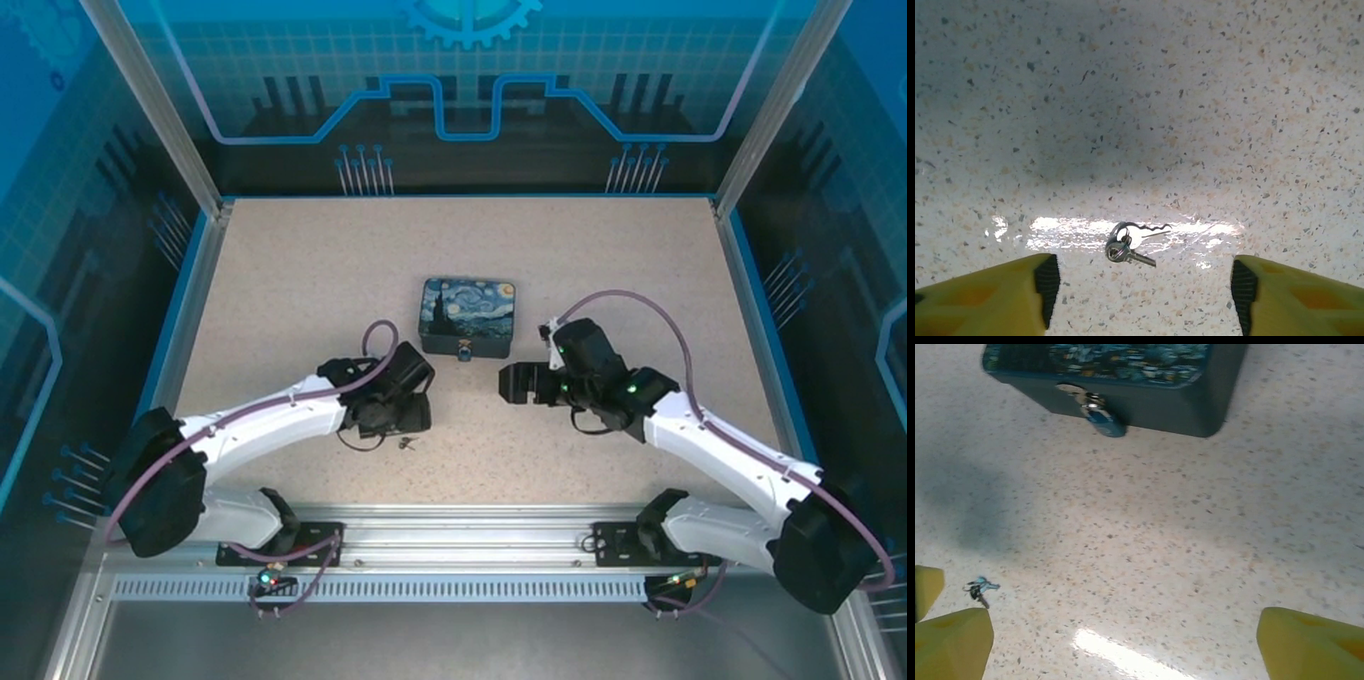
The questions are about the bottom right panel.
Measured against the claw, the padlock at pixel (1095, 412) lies left.
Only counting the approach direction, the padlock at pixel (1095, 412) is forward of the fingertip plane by 16.0cm.
